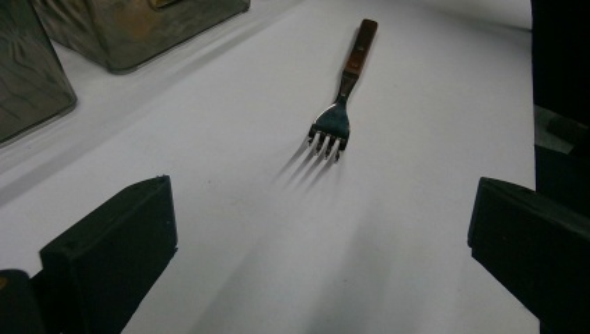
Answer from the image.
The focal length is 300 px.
### From the camera's point of view, which is nearer: point (42, 29) or the fork at (343, 105)?
point (42, 29)

### Distance of point (390, 215) from the lens (m)?
0.159 m

### Which is farther away in this picture, point (185, 274) or point (359, 112)?
point (359, 112)

### what is distance of point (440, 181) to the camera
Measure in m.
0.180 m

### Calculate the distance from the fork at (343, 105) to point (359, 112). Measure in m.
0.016 m

### Guess how far point (387, 304) is from the lens. Measure in m.
0.129 m

